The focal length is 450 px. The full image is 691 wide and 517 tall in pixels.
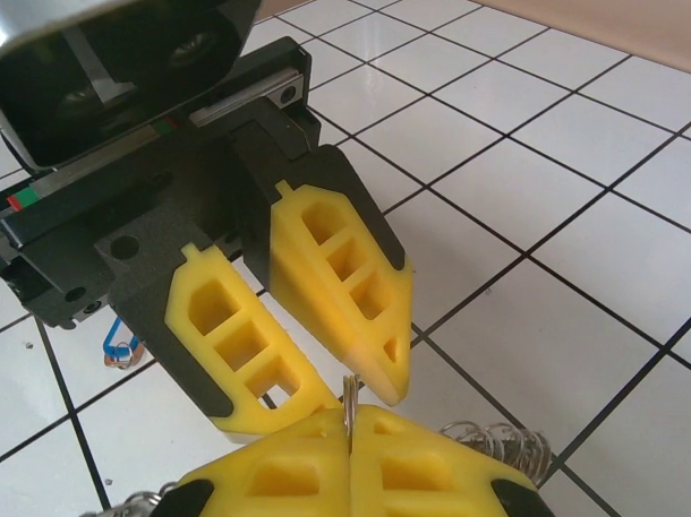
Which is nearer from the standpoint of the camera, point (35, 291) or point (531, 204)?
point (35, 291)

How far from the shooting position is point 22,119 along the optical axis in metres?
0.076

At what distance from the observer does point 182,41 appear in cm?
8.0

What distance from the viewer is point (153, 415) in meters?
0.265

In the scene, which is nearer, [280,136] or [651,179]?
[280,136]

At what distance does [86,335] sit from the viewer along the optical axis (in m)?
0.307

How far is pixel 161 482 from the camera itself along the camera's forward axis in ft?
0.786

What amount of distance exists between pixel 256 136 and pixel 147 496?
20.5 cm

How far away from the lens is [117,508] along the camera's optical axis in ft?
0.731

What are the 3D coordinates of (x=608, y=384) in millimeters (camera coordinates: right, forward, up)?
(150, 253, -72)

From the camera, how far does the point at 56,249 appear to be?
0.333ft

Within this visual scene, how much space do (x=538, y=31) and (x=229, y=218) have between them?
530 millimetres

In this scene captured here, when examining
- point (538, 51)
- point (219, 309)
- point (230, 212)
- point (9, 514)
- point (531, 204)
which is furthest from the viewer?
point (538, 51)

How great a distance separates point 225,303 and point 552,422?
0.210 meters

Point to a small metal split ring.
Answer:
(348, 397)

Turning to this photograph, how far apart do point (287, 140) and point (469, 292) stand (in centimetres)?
21.3

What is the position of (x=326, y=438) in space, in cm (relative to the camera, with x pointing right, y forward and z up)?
(-0.3, 7.6, -3.1)

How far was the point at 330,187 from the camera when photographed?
4.81 inches
